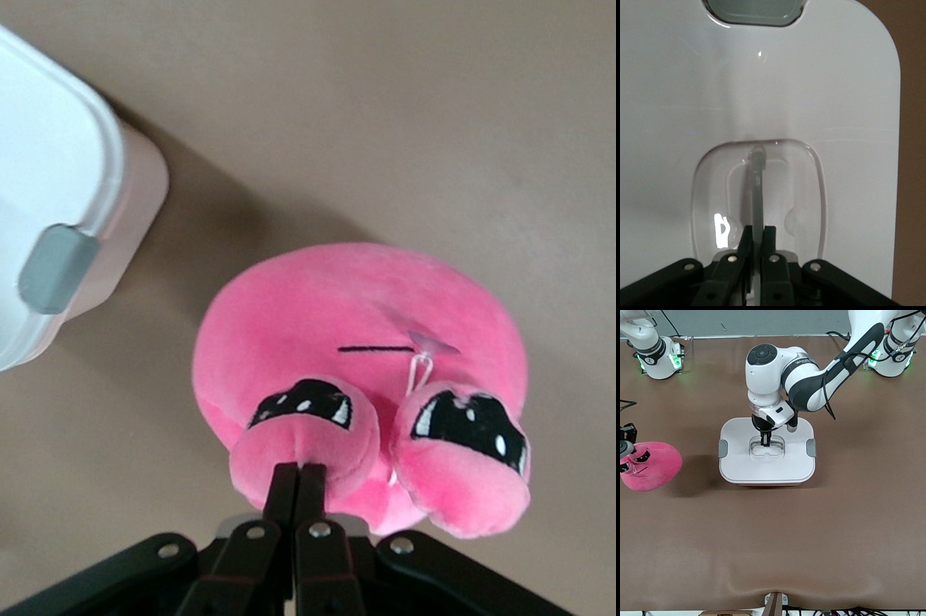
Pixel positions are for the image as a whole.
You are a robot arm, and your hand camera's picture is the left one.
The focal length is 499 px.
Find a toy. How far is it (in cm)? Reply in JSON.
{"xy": [356, 322], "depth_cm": 21.7}
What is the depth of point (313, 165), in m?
0.48
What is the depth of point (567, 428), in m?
0.50
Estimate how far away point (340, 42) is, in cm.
45.2
